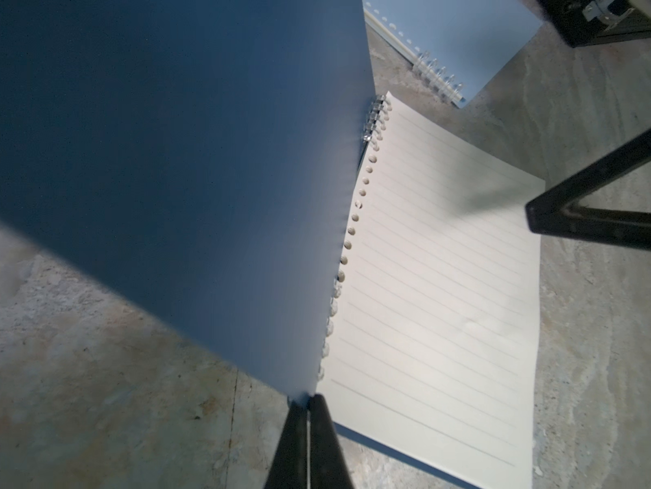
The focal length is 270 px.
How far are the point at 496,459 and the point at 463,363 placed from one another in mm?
49

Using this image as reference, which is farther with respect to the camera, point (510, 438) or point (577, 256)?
point (577, 256)

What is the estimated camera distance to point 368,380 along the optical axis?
0.152 meters

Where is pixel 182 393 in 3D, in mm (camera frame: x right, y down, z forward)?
(-68, 66, 126)

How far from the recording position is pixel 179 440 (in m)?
0.120

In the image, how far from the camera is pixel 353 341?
15.6 cm

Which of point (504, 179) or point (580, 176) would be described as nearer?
point (580, 176)

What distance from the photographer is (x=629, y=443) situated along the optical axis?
18.4 centimetres

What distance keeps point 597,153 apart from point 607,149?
1.7 cm

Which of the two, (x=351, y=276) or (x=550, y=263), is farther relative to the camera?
(x=550, y=263)

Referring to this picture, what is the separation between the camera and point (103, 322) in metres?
0.125

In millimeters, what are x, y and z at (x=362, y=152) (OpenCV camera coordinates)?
(26, -62, 199)

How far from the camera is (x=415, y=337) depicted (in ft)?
0.546

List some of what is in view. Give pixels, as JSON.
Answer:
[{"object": "navy notebook cover", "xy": [133, 148]}]

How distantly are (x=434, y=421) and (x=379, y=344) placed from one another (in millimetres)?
49

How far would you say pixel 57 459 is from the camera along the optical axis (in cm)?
10.6

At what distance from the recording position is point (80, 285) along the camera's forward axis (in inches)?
5.01

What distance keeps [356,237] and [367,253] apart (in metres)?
0.011
